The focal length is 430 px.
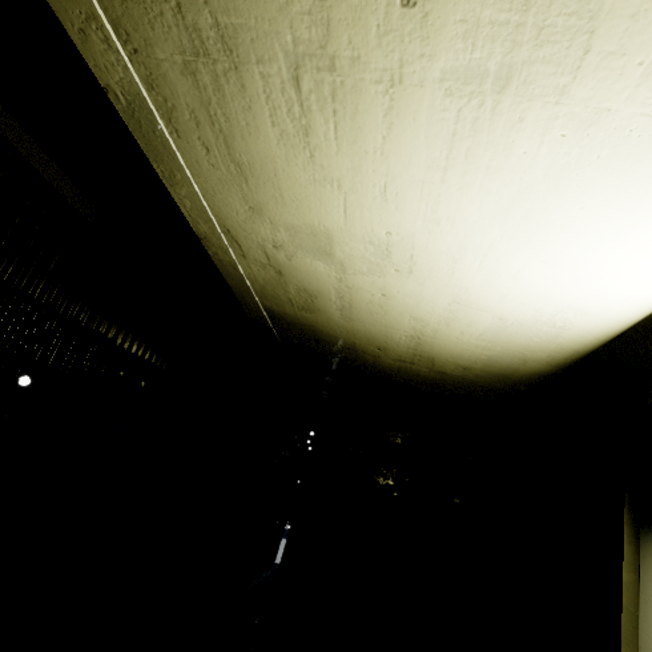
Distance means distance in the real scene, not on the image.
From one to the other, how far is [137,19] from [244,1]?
581 mm

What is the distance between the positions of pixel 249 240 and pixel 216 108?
53.1 inches

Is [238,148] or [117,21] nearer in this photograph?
[117,21]

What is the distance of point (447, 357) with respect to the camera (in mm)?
4869

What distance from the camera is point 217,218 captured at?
3.46 m

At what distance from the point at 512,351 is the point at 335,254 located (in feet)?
7.00

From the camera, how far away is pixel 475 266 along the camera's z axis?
307 cm

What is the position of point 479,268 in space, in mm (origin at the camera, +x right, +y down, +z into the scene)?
(1121, -425, 3067)

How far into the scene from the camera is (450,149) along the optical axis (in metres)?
2.18

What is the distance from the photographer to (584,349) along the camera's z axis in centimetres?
376

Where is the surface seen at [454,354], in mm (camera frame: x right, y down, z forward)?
(1448, 312, 4739)

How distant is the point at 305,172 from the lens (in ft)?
8.69

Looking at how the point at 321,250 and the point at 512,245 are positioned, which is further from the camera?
the point at 321,250

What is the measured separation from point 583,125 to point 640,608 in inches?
137

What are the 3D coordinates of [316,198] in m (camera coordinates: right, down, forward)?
(-0.06, -0.86, 2.86)

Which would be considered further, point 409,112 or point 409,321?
point 409,321

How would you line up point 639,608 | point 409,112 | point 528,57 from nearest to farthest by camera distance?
point 528,57
point 409,112
point 639,608

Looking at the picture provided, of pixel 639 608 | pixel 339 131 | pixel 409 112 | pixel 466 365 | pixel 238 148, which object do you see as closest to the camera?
pixel 409 112

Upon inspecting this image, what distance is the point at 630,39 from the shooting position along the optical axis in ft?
4.95

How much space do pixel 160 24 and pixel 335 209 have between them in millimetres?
1376

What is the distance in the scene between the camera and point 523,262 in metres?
2.87

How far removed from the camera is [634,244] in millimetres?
2419

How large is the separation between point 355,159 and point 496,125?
0.77 metres
